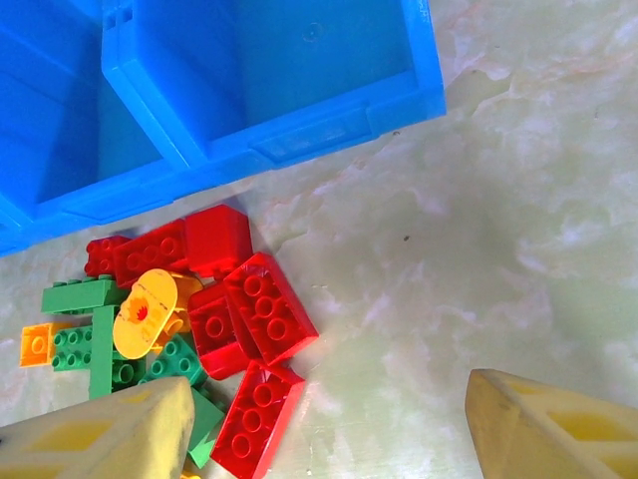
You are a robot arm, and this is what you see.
If the gripper moved right, as seen from its wrist camera, would that carry it toward the orange-yellow brick at column 36, row 348? -> no
Seen from the wrist camera, if the orange-yellow brick at column 36, row 348 were carried over to a box held by the gripper, which way would the orange-yellow brick at column 36, row 348 move, right or left? -> right
Would a small pan to the left move the small green plastic brick at column 74, row 341 closer to the edge of the picture? -> no
